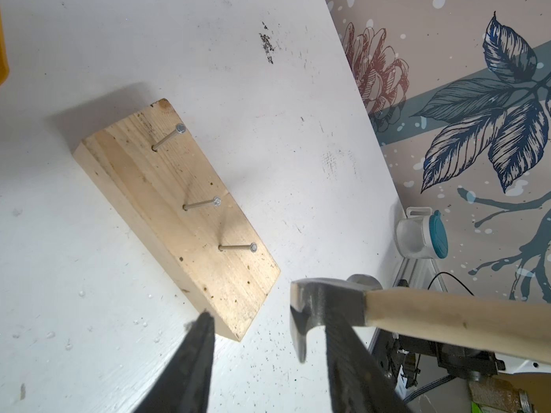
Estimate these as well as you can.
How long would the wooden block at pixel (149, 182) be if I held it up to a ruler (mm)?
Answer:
199 mm.
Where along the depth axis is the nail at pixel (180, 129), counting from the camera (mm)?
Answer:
229 mm.
